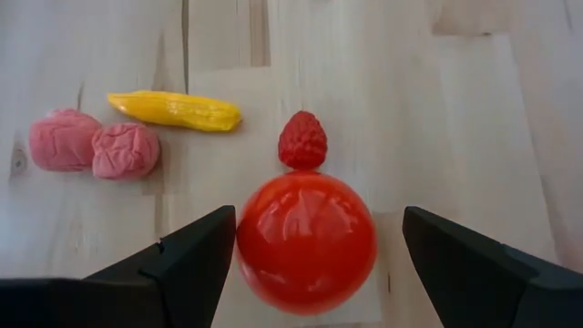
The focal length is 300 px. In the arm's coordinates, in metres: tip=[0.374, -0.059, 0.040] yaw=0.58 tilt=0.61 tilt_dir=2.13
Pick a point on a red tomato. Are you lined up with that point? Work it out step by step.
Red tomato: pixel (306, 241)
Where the gripper would land if lowered vertically: (321, 218)
Error right in the image ≈ -0.006 m
Error up in the image ≈ -0.009 m
Image right, in the arm's axes = (cos(yaw), sin(yaw)) = (cos(0.58), sin(0.58)) = (0.836, 0.548)
Image up, in the arm's axes = (-sin(yaw), cos(yaw)) = (-0.548, 0.836)
Move = error right * image right + error up * image up = -0.006 * (0.836, 0.548) + (-0.009) * (-0.548, 0.836) = (0.000, -0.011) m
New position = tip + move = (0.374, -0.059) + (0.000, -0.011) = (0.374, -0.070) m
Length of the move = sqrt(0.000^2 + (-0.011)^2) = 0.011 m
Lined up (within 0.02 m)? 0.011 < 0.02, so yes
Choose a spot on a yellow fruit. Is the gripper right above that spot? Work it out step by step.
Yellow fruit: pixel (167, 108)
Where the gripper would land if lowered vertically: (321, 218)
Error right in the image ≈ -0.070 m
Error up in the image ≈ 0.053 m
Image right, in the arm's axes = (cos(yaw), sin(yaw)) = (cos(0.58), sin(0.58)) = (0.836, 0.548)
Image up, in the arm's axes = (-sin(yaw), cos(yaw)) = (-0.548, 0.836)
Move = error right * image right + error up * image up = -0.070 * (0.836, 0.548) + 0.053 * (-0.548, 0.836) = (-0.088, 0.006) m
New position = tip + move = (0.374, -0.059) + (-0.088, 0.006) = (0.286, -0.053) m
Length of the move = sqrt((-0.088)^2 + 0.006^2) = 0.088 m
Lined up (within 0.02 m)? 0.088 >= 0.02, so no
